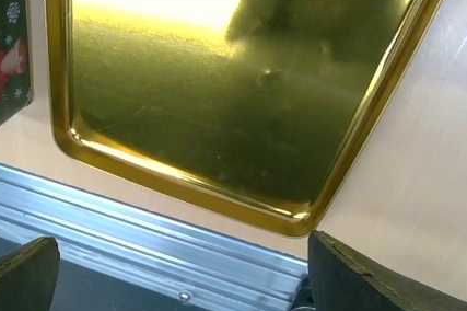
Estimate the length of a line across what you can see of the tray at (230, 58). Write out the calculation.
Physical size ≈ 19.3 cm
Opposite edges: (50, 79), (399, 79)
Apparent size = 399 − 50 = 349 px
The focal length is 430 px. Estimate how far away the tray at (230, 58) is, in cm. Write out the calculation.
Depth = focal length × physical size / apparent size = 430 × 19.3 / 349 = 23.8 cm
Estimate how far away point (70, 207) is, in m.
0.342
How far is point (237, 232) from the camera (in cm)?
30.2
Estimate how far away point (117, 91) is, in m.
0.258
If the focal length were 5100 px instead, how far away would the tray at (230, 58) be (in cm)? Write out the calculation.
Depth = focal length × physical size / apparent size = 5100 × 19.3 / 349 = 282.0 cm
